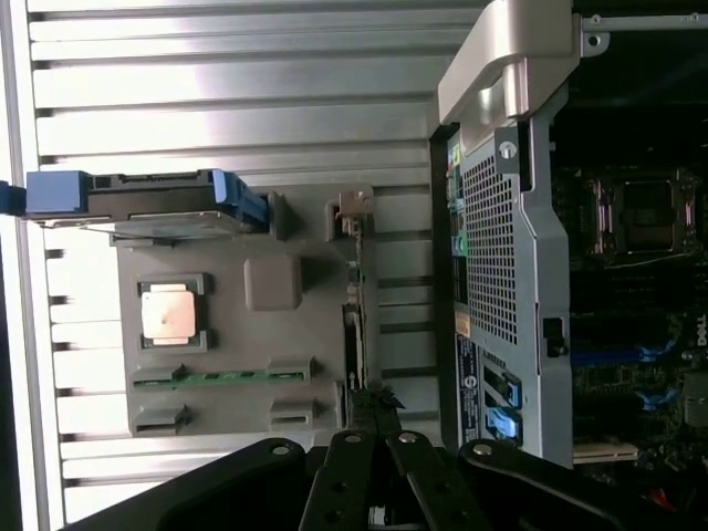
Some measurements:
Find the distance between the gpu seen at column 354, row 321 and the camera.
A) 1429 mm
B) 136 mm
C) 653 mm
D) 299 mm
D
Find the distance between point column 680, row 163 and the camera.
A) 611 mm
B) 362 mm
B
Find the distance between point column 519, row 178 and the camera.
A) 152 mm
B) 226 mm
B
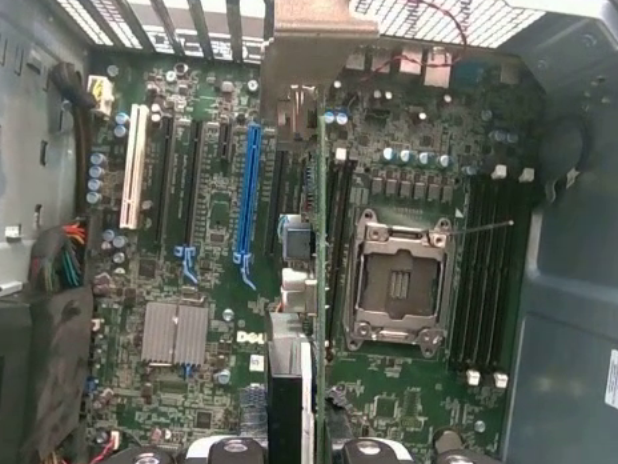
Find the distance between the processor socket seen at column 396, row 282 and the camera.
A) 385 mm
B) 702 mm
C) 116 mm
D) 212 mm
A
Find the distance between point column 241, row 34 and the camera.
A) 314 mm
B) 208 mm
A
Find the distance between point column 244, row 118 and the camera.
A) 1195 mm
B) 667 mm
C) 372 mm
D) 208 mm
C
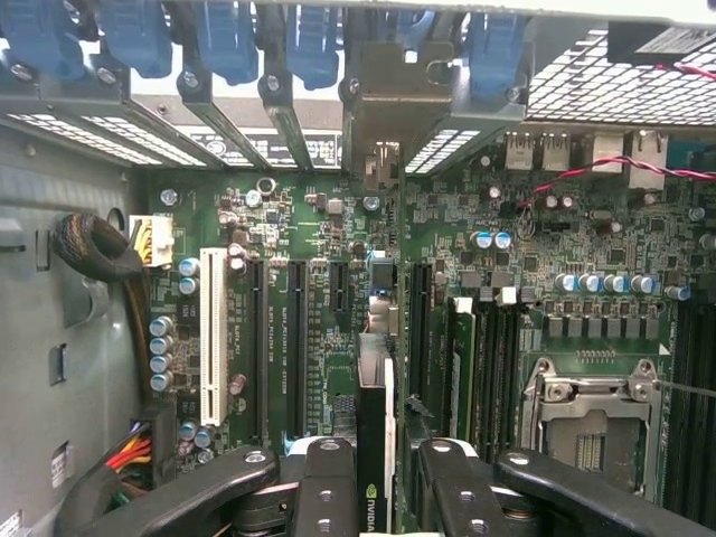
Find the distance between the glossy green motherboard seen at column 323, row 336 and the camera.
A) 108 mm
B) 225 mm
B
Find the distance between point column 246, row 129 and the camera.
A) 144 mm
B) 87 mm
A
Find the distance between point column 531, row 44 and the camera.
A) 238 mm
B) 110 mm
B
